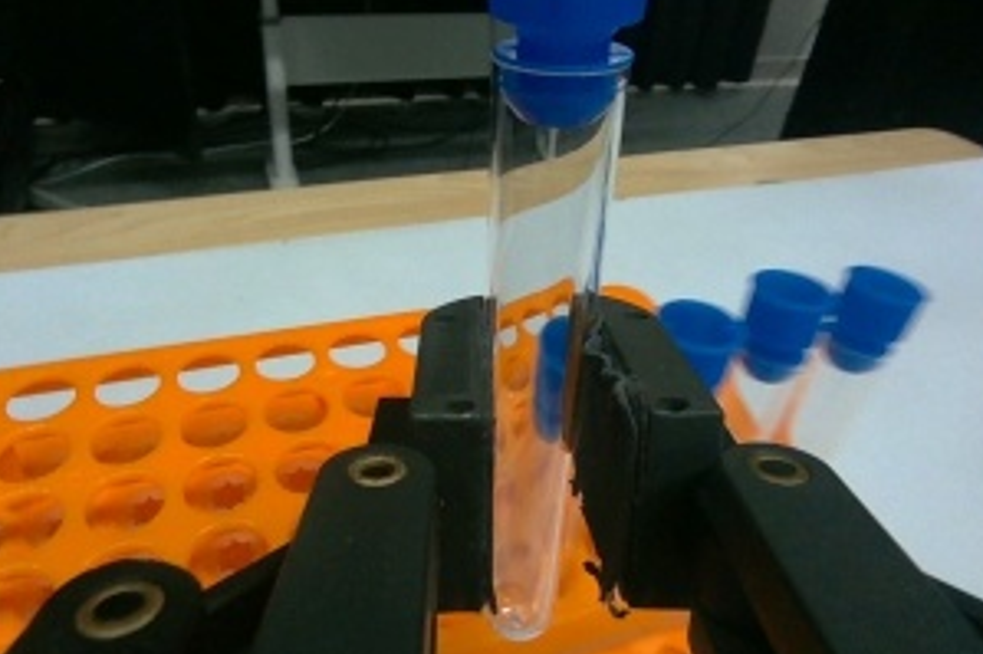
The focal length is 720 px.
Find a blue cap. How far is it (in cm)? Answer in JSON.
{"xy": [879, 300], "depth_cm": 14.5}
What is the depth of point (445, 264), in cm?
35.8
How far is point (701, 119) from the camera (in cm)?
228.6
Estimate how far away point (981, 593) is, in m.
0.228
